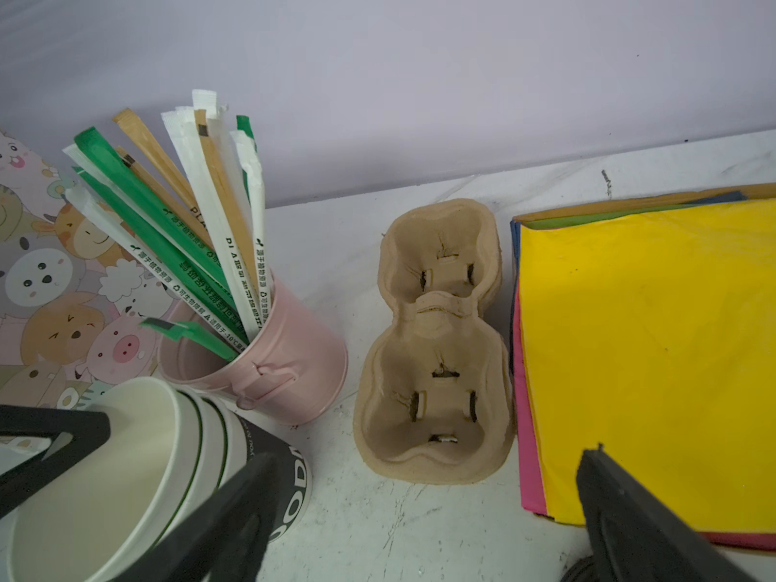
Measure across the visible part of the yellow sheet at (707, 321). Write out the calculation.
Actual span ≈ 20.5 cm
Edges: (707, 205), (707, 530)
Span in pixels = 530 − 205 = 325 px
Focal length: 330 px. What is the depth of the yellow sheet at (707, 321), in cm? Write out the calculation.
Distance from the camera = focal length × actual span / span in pixels = 330 × 20.5 / 325 = 20.8 cm
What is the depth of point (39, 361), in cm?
29.4
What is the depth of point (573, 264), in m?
0.26
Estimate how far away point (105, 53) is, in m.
0.37
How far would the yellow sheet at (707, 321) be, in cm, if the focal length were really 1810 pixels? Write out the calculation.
Distance from the camera = focal length × actual span / span in pixels = 1810 × 20.5 / 325 = 114.2 cm
